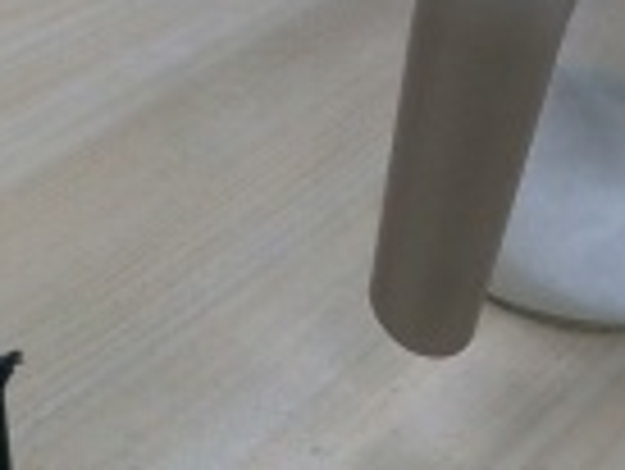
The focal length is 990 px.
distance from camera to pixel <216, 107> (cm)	22.4
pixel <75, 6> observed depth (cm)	24.9
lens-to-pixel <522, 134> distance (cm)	12.1
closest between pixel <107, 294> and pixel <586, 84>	pixel <586, 84>
